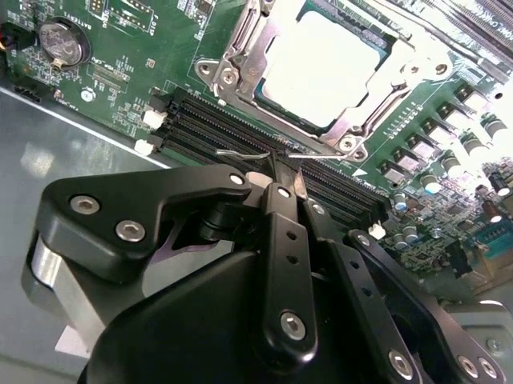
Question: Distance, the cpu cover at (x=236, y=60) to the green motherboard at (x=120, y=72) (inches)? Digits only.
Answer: 2.5

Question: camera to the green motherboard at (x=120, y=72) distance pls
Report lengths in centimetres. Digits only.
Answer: 16.3

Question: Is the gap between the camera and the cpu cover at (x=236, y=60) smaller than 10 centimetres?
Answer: No.

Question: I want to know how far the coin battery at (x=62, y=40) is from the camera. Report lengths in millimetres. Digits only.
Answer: 150

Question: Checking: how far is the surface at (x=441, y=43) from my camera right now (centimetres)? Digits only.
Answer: 13.3

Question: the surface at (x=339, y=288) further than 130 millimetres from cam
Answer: No.

